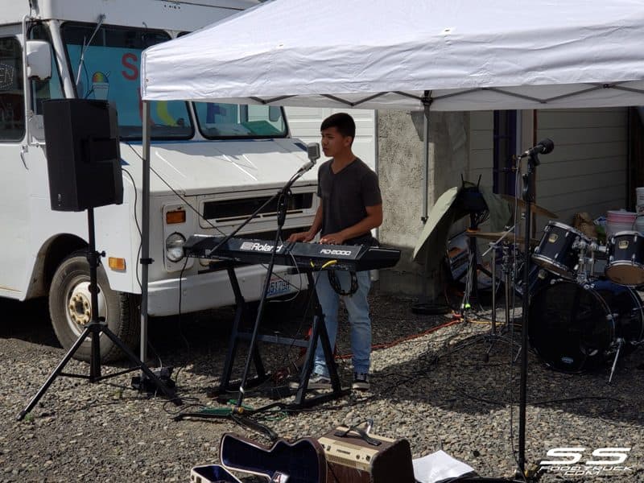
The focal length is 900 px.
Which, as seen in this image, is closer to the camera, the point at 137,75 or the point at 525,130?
the point at 137,75

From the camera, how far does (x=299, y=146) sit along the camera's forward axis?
738 cm

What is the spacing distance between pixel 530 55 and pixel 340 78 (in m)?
1.05

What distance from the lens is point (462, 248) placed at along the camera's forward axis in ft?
28.2

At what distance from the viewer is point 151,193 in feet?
19.6

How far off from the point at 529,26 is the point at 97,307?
10.6 feet

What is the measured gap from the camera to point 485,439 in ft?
16.4

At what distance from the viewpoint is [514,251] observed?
607 cm

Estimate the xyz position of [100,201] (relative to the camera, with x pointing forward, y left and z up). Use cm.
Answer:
(561, 138, 25)

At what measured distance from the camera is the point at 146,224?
5801mm

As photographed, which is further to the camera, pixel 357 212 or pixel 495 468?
pixel 357 212

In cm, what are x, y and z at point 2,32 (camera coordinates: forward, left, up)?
(663, 234, 153)

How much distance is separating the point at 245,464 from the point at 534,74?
2287 mm

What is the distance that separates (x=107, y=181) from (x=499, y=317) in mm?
3891

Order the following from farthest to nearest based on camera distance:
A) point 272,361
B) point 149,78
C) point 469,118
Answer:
point 469,118 → point 272,361 → point 149,78

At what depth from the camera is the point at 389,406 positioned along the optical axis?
555 centimetres

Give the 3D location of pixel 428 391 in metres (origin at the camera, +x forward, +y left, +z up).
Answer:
(5.88, -0.69, -0.98)

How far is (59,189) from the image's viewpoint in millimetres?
5648

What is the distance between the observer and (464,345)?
6883 millimetres

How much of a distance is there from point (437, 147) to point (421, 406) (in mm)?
3492

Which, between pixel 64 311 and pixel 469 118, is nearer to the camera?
pixel 64 311

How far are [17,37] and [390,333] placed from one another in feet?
12.2

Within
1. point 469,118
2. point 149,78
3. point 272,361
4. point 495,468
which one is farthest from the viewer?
point 469,118
